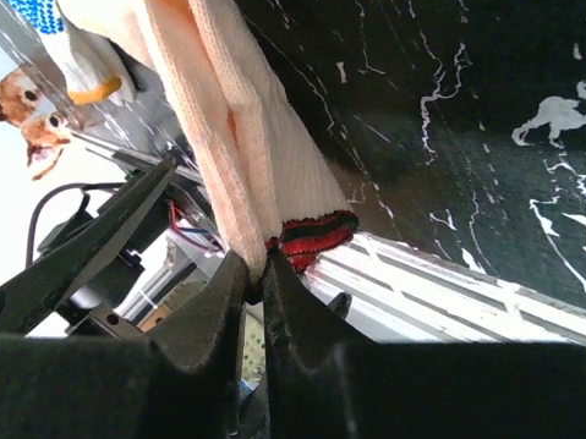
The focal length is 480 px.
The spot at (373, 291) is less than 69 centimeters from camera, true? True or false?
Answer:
true
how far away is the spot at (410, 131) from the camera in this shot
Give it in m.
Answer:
Close to 0.146 meters.
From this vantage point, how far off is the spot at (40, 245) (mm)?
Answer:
Close to 416 millimeters.
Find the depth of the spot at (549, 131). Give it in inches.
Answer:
I'd say 4.4 inches.
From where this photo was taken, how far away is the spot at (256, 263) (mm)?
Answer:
132 millimeters from the camera.
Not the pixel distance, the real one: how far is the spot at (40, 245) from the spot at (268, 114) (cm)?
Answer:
I'd say 35.1 centimeters.
